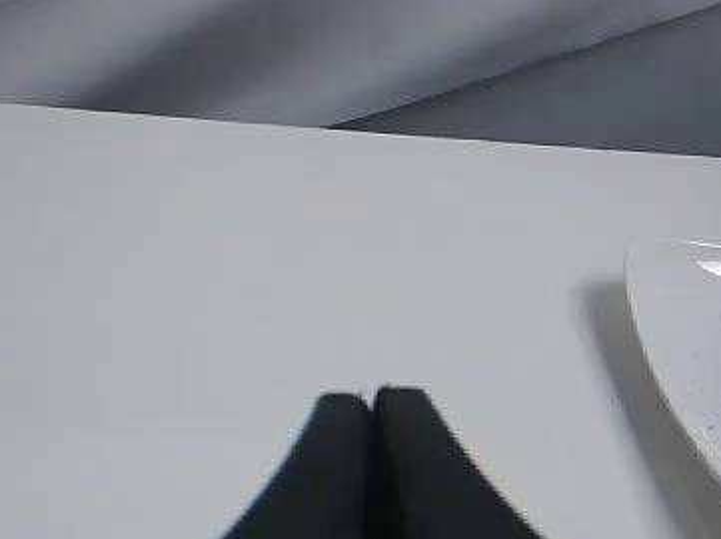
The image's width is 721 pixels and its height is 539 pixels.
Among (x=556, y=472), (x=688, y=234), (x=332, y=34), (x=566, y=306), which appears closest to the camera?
(x=556, y=472)

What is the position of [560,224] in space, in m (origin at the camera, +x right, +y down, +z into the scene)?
(0.118, -0.027, 0.580)

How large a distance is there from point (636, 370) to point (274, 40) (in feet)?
1.655

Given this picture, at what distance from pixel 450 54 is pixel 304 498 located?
804 millimetres

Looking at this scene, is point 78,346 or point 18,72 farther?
point 18,72

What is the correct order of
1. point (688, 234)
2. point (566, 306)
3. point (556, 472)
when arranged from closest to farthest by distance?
point (556, 472), point (566, 306), point (688, 234)

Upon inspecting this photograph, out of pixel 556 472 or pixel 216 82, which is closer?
pixel 556 472

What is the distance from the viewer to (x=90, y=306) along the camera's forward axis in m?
0.476

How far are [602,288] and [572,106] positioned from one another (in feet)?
1.327

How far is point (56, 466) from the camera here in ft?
1.260

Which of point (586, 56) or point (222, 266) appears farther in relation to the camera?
point (586, 56)

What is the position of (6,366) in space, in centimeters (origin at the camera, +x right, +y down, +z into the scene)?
(-15.4, 4.2, 43.4)

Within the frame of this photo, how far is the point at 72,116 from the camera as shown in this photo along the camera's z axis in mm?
662

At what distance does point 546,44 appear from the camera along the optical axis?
2.812 feet

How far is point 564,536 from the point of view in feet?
1.217

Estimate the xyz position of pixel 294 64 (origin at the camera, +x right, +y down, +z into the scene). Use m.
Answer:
(-0.058, -0.181, 0.864)

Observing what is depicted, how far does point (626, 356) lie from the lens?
1.548 feet

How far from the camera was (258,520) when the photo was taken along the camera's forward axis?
8.5 cm

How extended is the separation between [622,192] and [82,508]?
394 mm

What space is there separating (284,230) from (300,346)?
4.28 inches

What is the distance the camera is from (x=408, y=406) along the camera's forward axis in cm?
11.4

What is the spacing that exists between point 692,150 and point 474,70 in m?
0.220

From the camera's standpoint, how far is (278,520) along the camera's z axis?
85 mm
